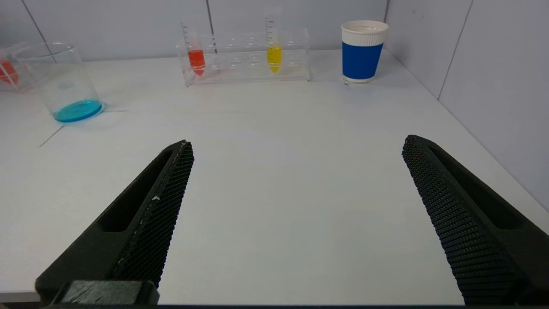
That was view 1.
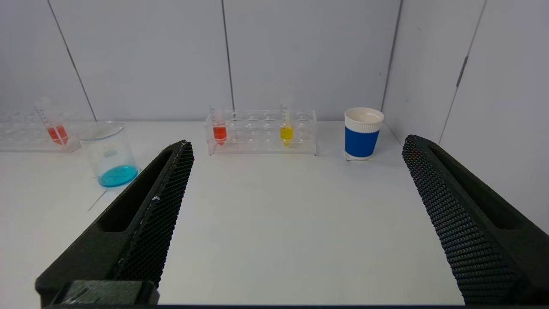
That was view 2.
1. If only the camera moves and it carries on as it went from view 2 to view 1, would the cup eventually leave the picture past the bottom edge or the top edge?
the top edge
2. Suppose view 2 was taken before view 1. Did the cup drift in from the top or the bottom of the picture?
the bottom
